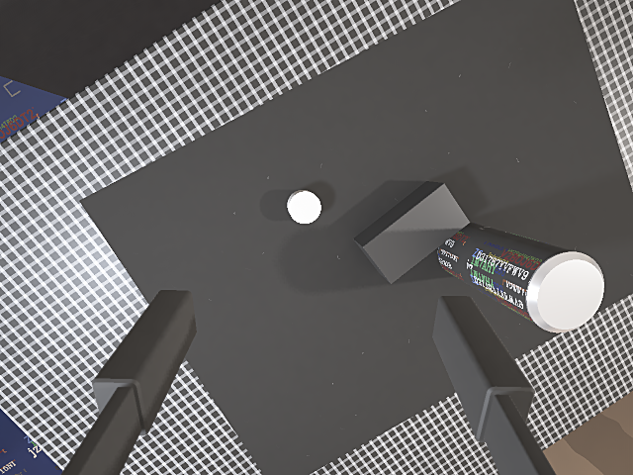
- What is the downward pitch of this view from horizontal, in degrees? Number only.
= 77
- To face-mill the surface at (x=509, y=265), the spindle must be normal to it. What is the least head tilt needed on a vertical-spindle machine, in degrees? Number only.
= 90
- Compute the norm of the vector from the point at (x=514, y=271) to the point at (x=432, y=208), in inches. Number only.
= 3.4
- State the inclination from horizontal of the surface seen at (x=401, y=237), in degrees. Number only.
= 0
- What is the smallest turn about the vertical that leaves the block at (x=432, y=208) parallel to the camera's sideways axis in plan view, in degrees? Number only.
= 37
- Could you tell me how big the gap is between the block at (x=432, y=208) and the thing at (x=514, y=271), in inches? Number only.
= 0.3
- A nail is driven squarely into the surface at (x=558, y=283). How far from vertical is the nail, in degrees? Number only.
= 0
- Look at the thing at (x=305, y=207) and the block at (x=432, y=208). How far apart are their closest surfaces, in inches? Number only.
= 1.7
